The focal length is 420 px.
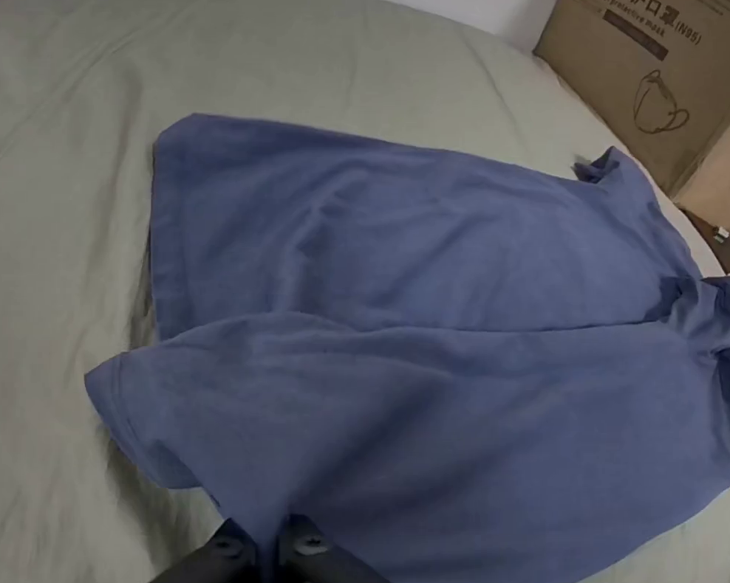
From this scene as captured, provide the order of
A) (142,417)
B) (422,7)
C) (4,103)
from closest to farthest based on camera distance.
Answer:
(142,417) < (4,103) < (422,7)

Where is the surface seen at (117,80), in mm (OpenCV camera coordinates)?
(-227, -220, 335)

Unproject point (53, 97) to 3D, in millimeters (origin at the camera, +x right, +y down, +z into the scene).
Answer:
(-278, -199, 298)

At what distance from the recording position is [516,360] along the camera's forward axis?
23.2cm

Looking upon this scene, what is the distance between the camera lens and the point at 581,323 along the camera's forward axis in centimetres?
28.2

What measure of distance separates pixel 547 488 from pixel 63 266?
0.285 meters

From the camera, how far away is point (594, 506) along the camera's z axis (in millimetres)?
183

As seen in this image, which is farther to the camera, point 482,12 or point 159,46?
point 482,12

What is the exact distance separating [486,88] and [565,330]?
1.493 ft

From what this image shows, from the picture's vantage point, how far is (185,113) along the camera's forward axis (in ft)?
1.048

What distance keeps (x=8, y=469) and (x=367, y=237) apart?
24.0 centimetres

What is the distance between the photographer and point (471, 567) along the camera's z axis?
14.5 centimetres

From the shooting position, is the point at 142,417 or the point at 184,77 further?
the point at 184,77

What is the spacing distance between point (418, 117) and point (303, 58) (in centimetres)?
15.8

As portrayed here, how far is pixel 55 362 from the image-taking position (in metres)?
0.163

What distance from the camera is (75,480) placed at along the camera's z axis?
13.6 cm

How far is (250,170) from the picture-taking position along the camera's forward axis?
280 millimetres

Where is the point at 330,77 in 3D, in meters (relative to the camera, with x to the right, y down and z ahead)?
(-0.027, -0.241, 0.437)

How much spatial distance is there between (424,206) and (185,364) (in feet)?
0.709

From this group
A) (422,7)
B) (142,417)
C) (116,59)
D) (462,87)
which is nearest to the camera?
(142,417)

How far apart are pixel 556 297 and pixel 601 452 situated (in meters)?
0.118

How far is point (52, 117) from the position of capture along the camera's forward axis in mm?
278

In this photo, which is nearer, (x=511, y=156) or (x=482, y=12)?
(x=511, y=156)
